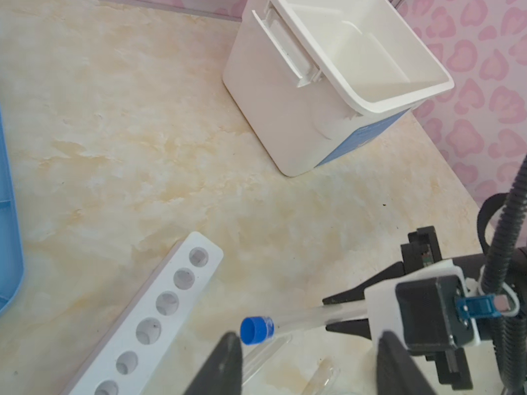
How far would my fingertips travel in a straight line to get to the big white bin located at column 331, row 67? 12 in.
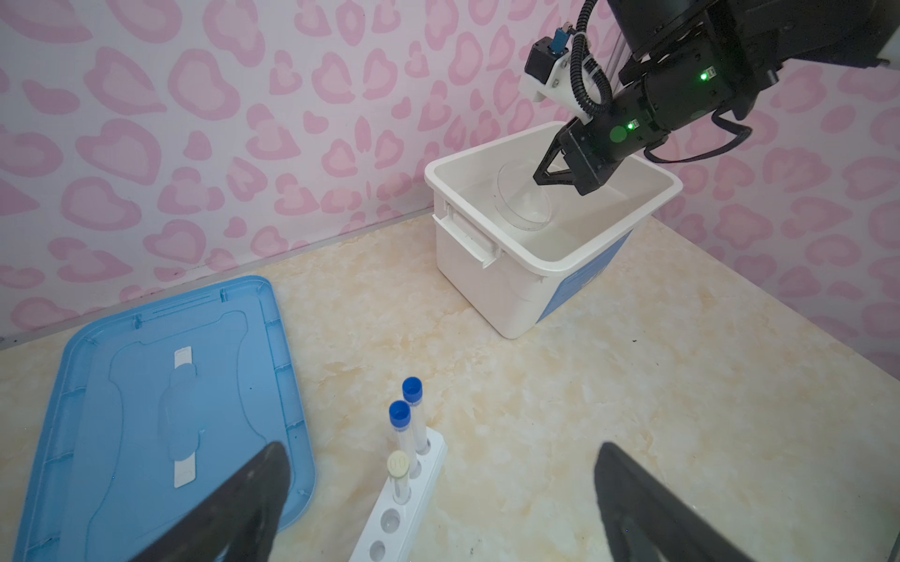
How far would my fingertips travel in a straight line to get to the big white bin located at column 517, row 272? 11 in.
